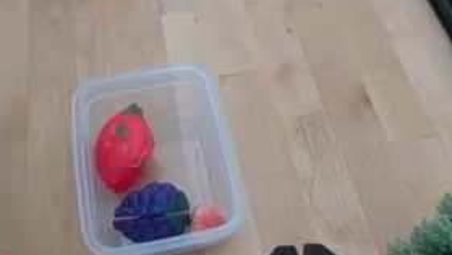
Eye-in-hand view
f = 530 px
The real-world width of the red fruit is close to 5.4 cm.
The red fruit sits 42.7 cm from the camera.
